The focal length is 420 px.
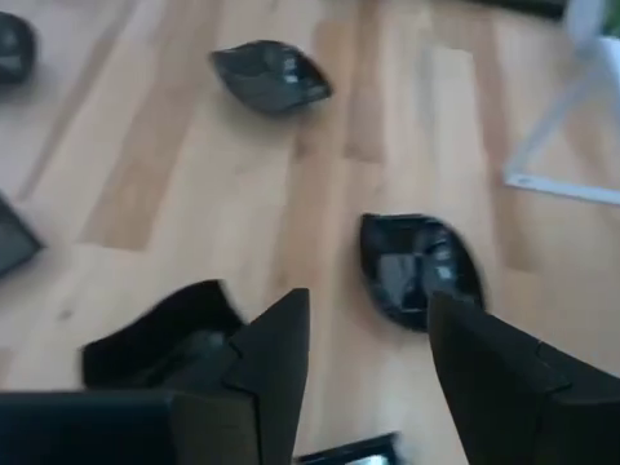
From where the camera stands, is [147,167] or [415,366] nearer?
[415,366]

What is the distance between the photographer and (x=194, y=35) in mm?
415

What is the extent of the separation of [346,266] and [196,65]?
0.239 metres

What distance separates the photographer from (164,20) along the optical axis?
1.380ft

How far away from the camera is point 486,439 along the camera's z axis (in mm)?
75

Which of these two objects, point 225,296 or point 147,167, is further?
point 147,167

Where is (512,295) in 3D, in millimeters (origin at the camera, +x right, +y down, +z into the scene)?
(155, 48, 314)

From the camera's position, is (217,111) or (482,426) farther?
(217,111)

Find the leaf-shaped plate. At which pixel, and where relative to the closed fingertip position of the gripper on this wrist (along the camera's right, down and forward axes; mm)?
[420,265], offset (62, 4, 183)

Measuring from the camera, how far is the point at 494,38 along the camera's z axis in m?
0.481

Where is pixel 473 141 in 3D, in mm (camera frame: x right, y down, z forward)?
(155, -86, 391)

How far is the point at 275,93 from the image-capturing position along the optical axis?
36.7cm

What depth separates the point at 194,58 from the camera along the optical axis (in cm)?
39.9

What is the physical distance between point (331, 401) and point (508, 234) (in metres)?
0.200

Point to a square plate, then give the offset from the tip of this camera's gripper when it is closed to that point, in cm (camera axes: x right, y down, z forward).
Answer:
[162,350], offset (-10.4, 5.2, 14.8)

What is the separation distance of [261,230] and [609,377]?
269mm

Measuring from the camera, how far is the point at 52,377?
0.821ft

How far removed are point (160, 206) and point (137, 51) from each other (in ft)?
0.571

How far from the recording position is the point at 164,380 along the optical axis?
256 millimetres
